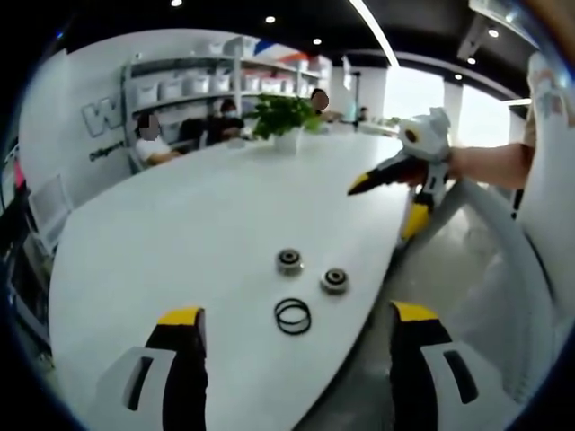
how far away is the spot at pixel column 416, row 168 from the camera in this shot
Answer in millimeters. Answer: 254
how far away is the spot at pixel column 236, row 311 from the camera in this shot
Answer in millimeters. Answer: 229
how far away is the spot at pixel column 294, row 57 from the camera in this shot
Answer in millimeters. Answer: 2823
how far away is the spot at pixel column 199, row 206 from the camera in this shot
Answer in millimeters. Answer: 466
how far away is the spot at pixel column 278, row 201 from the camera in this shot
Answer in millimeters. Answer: 481
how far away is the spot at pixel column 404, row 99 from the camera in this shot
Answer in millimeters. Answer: 3508
